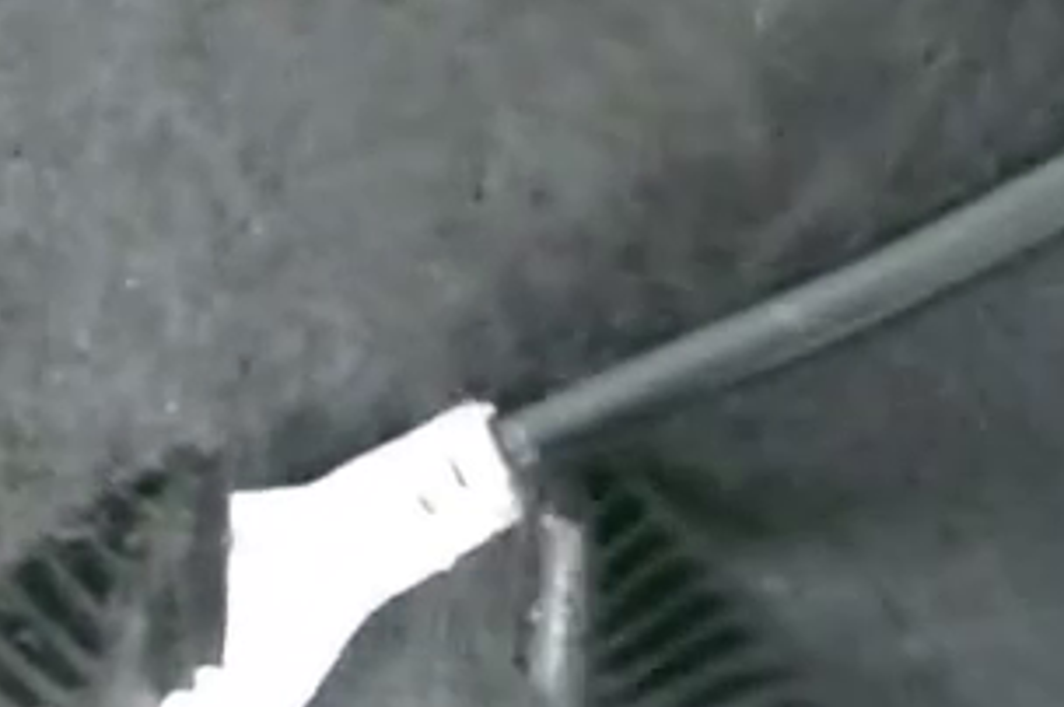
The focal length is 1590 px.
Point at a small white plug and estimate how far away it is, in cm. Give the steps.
Position in the image: (327, 614)
Edges: (227, 504), (350, 638)
Apparent size = sqrt((350 - 227)^2 + (638 - 504)^2) = 182 px
Actual size: about 1.3 cm
Distance from the camera = focal length * actual size / apparent size = 1590 * 1.3 / 182 = 11.4 cm
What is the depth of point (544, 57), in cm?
10.0
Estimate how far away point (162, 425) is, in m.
0.119
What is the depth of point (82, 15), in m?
0.109
